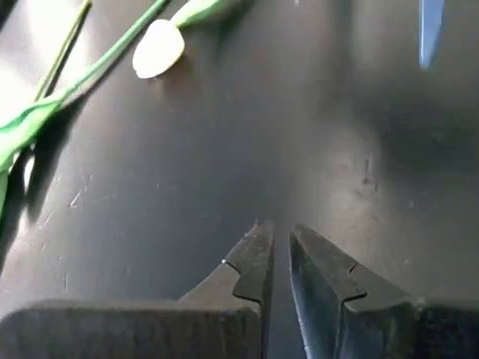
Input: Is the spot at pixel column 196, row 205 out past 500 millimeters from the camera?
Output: Nope
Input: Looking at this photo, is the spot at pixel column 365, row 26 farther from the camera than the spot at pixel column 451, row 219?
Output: Yep
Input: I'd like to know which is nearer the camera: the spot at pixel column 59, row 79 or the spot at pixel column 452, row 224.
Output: The spot at pixel column 452, row 224
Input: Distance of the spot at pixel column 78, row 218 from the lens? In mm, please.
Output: 237 millimeters
